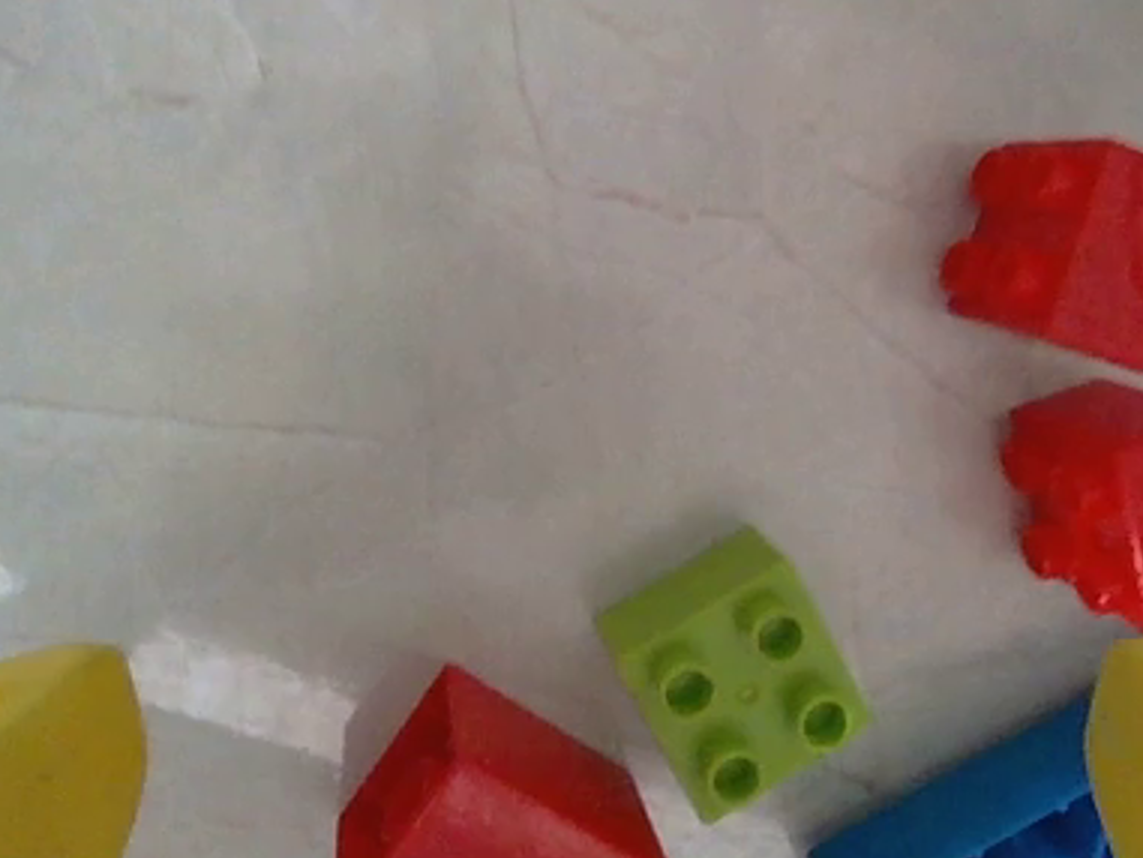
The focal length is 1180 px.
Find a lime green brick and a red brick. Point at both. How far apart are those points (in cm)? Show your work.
Lime green brick: at (736, 667), depth ≈ 18.0 cm
Red brick: at (502, 844), depth ≈ 16.3 cm
Gap across the image ≈ 3.9 cm
Depth gap = 18.0 - 16.3 = 1.7 cm
Distance = √(gap across the image² + depth gap²) = √(3.9² + 1.7²) = 4.3 cm
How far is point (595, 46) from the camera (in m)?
0.189
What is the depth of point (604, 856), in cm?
16.7
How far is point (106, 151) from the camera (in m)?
0.177
